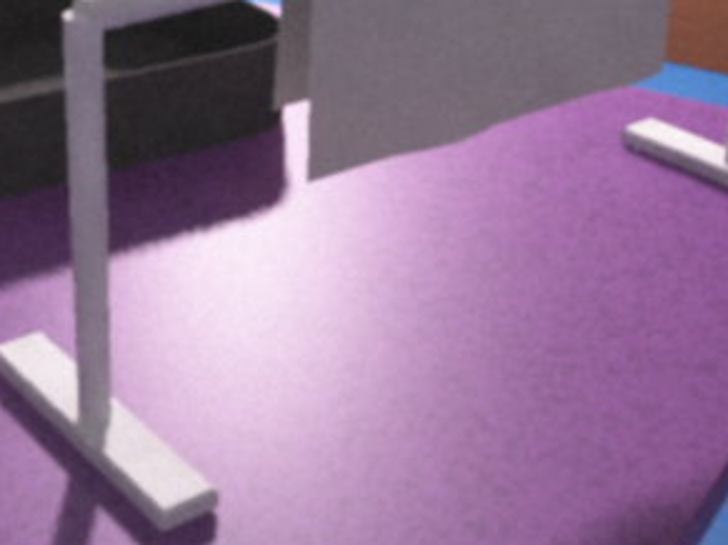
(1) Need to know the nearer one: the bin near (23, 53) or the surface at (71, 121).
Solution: The surface at (71, 121)
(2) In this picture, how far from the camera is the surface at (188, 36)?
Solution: 44.0 inches
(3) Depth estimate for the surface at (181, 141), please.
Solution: 37.4 inches
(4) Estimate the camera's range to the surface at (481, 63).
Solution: 29.0 inches
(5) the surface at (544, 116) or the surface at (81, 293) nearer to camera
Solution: The surface at (81, 293)
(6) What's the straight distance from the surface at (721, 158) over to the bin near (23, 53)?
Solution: 20.6 inches
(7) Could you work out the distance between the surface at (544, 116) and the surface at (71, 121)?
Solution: 20.6 inches
